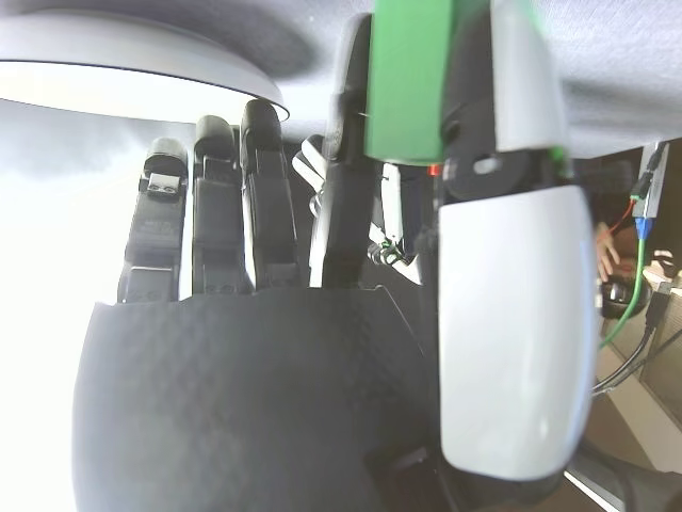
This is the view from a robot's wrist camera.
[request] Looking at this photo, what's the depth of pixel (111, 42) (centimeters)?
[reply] 14
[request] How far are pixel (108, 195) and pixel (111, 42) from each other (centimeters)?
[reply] 37
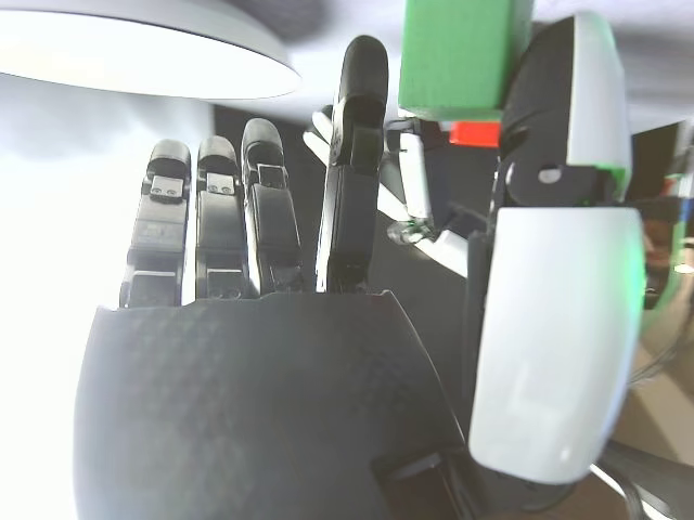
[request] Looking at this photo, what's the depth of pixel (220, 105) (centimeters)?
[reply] 52
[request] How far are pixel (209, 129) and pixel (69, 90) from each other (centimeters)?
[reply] 18
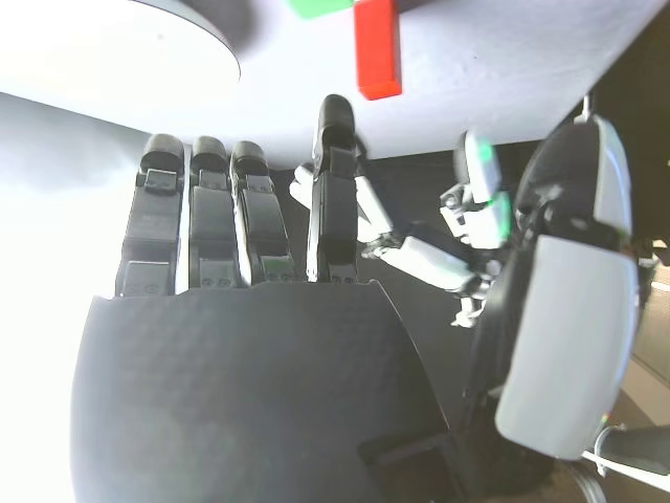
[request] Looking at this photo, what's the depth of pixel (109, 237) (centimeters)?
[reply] 49
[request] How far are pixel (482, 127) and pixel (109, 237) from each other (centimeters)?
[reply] 60
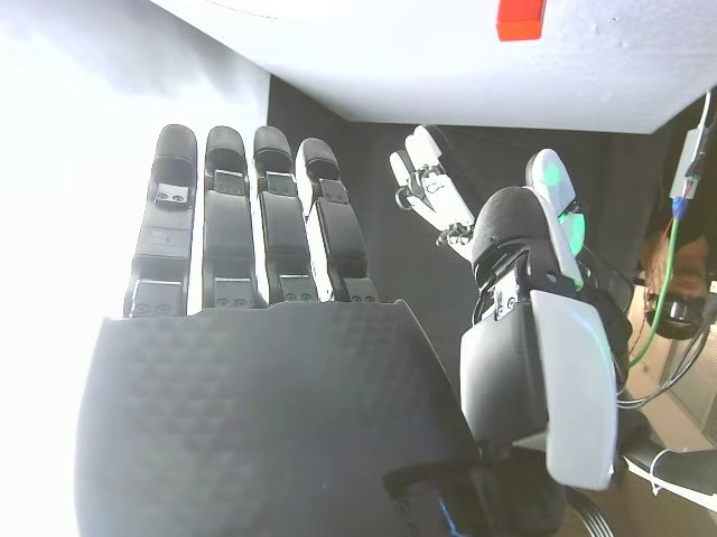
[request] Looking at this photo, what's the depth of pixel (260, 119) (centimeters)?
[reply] 58
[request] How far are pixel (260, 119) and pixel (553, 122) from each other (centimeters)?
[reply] 50
